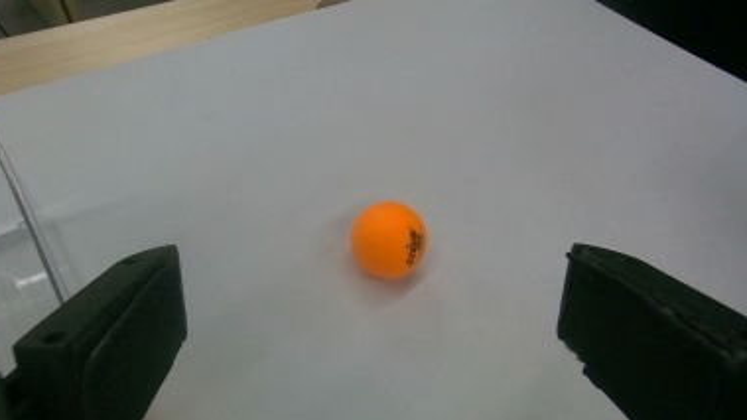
The span of the orange ball at [389, 235] from edge to edge is 4 centimetres.
In this image, the depth of the orange ball at [389, 235] is roughly 21 centimetres.
